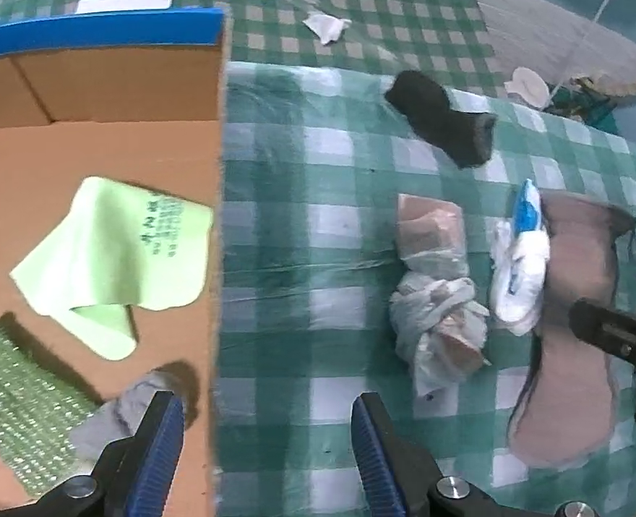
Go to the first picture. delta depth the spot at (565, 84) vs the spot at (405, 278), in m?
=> 0.887 m
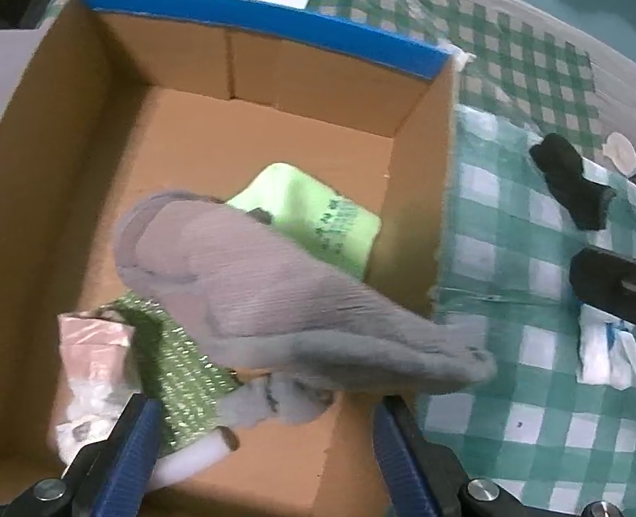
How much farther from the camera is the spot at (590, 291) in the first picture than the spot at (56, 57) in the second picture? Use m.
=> 0.054 m
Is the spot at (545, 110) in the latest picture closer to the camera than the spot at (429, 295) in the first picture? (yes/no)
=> no
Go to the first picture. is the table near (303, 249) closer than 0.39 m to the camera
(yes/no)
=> yes
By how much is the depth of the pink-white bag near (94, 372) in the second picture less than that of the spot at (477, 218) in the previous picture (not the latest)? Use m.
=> 0.108 m
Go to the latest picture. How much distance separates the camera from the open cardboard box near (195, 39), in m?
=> 0.249 m
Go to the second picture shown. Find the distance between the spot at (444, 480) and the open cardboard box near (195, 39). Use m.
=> 0.269 m
